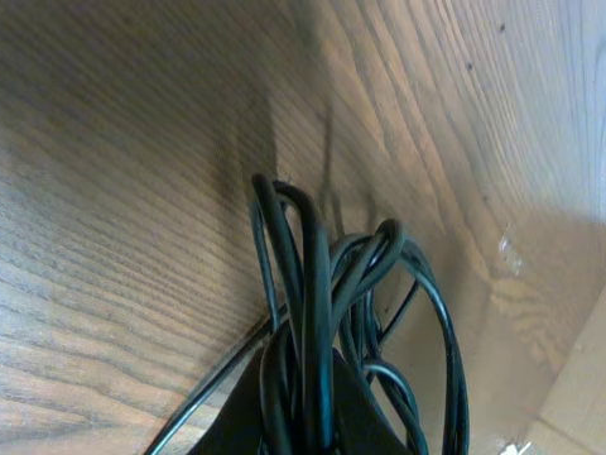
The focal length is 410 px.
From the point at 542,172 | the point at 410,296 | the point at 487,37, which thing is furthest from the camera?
the point at 542,172

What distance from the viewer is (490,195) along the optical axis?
34.1cm

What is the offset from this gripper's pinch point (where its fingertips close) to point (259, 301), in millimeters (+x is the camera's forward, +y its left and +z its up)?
(111, 20, -3)

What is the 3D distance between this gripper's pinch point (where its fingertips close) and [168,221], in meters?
0.090

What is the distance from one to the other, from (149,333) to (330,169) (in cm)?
11.4

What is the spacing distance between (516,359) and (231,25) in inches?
22.33

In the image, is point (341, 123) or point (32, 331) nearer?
point (32, 331)

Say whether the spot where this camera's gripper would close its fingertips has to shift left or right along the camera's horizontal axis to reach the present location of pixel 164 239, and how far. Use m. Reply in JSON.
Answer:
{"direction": "left", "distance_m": 0.053}

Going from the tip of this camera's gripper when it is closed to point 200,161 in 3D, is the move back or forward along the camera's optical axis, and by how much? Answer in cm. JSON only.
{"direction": "forward", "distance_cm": 6.6}

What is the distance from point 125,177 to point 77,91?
1.24 inches

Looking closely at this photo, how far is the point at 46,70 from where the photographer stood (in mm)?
120

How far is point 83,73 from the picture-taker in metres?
0.126

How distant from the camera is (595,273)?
70.1 cm

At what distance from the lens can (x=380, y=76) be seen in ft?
0.697

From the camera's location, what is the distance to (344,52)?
0.192 meters

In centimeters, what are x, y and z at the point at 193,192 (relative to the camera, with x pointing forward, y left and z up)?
(16.4, 4.4, 1.4)

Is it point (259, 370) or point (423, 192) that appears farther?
point (423, 192)

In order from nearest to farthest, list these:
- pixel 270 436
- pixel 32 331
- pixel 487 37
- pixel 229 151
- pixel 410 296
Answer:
pixel 270 436, pixel 32 331, pixel 229 151, pixel 487 37, pixel 410 296

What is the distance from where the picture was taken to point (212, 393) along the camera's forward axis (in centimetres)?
20.6

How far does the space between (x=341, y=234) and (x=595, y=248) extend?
1.984 feet

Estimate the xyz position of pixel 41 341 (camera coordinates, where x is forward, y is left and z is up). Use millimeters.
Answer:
(143, 93, -41)

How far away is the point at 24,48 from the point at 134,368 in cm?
12.4

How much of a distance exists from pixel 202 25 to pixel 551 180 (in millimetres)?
404

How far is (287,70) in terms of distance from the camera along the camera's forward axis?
0.174 metres

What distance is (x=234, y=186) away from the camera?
0.176 meters

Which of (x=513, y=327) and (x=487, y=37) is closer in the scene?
(x=487, y=37)

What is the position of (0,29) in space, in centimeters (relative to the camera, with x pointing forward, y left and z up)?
(11.0, 8.3, 5.4)
